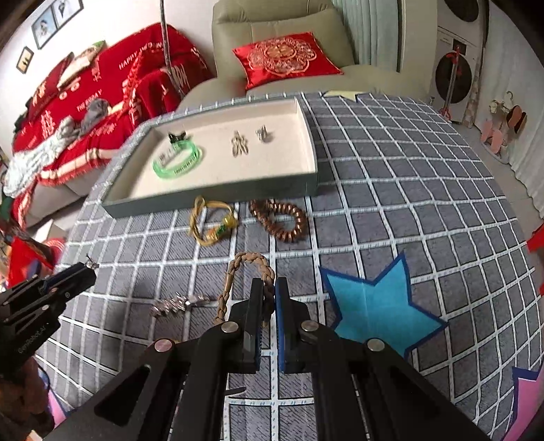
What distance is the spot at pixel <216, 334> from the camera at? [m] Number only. 0.066
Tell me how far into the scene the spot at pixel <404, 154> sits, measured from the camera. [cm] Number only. 26.3
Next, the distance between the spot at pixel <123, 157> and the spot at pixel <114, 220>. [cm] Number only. 19.1
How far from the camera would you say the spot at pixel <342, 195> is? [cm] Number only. 22.8
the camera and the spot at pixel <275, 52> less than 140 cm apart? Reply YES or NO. YES
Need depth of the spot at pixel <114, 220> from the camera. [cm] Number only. 26.0
